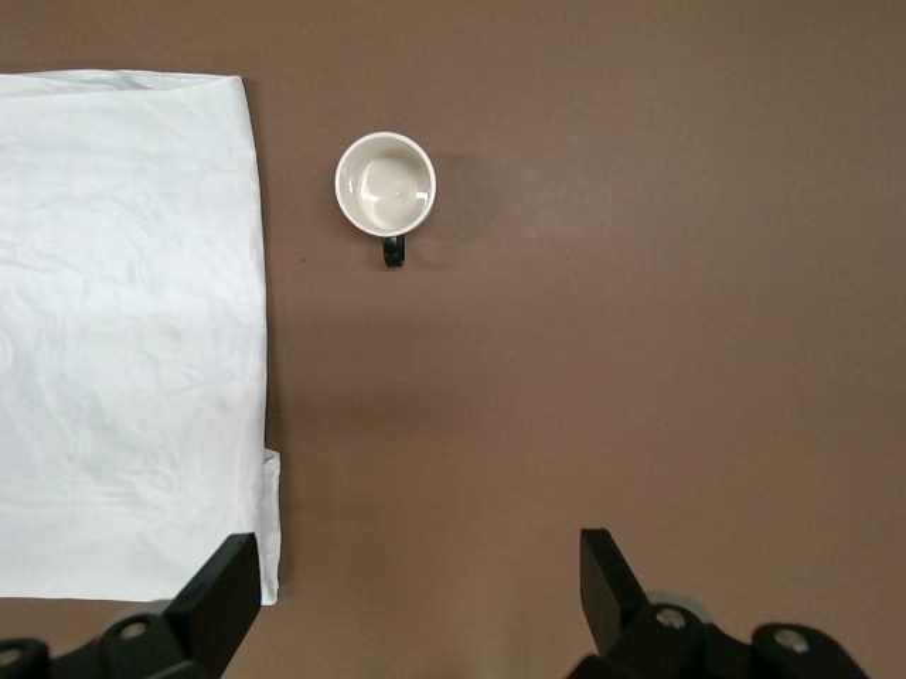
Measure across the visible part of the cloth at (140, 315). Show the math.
Actual size ≈ 60.4 cm
Opposite edges: (140, 72), (140, 600)
Apparent size = 600 − 72 = 528 px
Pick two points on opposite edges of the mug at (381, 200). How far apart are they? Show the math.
Actual size ≈ 10.0 cm
Opposite edges: (353, 224), (429, 160)
Apparent size = √((429 − 353)² + (224 − 160)²) = 99 px
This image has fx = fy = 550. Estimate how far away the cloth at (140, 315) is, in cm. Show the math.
Distance = focal length × actual size / apparent size = 550 × 60.4 / 528 = 62.9 cm
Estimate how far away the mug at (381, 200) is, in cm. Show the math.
Distance = focal length × actual size / apparent size = 550 × 10.0 / 99 = 55.6 cm
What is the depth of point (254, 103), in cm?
58.4
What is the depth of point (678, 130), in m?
0.575
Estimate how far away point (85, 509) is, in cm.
63.6
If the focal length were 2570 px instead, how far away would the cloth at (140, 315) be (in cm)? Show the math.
Distance = focal length × actual size / apparent size = 2570 × 60.4 / 528 = 294.0 cm
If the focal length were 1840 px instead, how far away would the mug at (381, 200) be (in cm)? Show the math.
Distance = focal length × actual size / apparent size = 1840 × 10.0 / 99 = 185.9 cm
